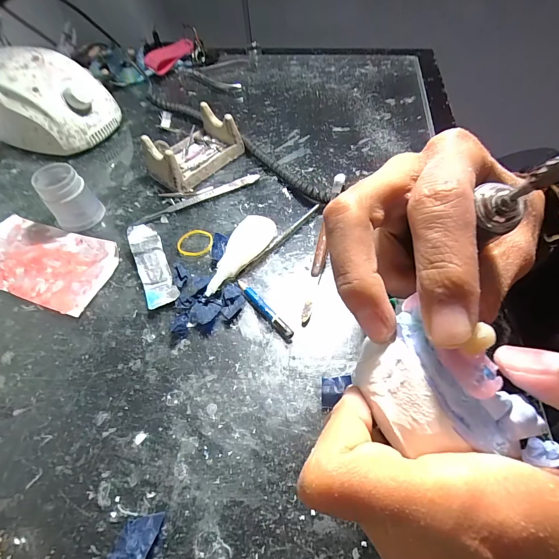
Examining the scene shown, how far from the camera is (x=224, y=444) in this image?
0.210 meters

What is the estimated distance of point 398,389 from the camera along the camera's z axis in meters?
0.098

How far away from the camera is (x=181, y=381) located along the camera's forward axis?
0.768 ft

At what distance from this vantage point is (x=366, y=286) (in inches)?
4.01

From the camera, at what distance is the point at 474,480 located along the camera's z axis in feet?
0.260

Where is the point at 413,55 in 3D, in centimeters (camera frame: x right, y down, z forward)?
(20.0, -33.5, 48.8)

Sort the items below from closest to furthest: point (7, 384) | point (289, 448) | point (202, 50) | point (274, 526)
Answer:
point (274, 526) → point (289, 448) → point (7, 384) → point (202, 50)

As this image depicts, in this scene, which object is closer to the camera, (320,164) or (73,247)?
(73,247)

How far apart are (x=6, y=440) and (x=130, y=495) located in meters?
0.097

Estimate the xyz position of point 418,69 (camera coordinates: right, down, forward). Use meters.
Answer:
(0.201, -0.303, 0.470)

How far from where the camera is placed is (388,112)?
0.410 meters

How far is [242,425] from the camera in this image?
215 millimetres

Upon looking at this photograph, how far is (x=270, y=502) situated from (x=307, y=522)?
0.078ft

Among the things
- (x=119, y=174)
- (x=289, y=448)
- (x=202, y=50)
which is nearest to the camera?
(x=289, y=448)

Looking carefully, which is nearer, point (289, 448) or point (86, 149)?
point (289, 448)

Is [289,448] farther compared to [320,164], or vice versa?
[320,164]

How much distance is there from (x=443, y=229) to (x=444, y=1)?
805 millimetres

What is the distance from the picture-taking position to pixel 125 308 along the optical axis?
27.1 centimetres

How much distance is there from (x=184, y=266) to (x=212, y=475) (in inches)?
6.58

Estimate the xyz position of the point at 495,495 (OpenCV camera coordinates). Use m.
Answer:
(0.051, 0.051, 0.077)

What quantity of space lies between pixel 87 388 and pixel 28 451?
1.88 inches

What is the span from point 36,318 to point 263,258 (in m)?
0.195

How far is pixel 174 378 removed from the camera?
0.235 m
